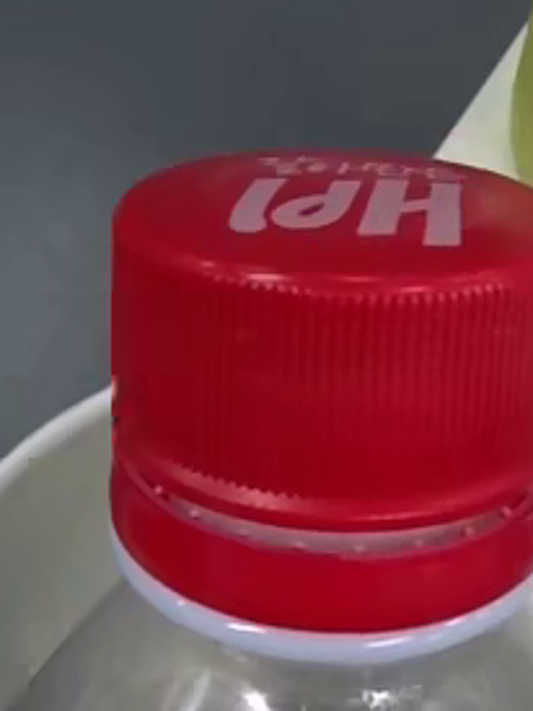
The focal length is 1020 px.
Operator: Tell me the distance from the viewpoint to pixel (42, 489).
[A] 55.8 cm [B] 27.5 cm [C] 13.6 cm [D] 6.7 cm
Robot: [B] 27.5 cm
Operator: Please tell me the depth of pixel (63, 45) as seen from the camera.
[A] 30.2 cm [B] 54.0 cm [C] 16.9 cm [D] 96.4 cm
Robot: [B] 54.0 cm
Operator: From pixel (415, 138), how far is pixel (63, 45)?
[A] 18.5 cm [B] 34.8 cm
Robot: [A] 18.5 cm
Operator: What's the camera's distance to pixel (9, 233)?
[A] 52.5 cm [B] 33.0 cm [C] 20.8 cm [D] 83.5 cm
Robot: [A] 52.5 cm
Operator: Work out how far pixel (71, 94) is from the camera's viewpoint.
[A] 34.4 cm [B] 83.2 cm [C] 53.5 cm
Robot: [C] 53.5 cm
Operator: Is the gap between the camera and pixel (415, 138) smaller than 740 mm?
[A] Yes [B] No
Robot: [A] Yes
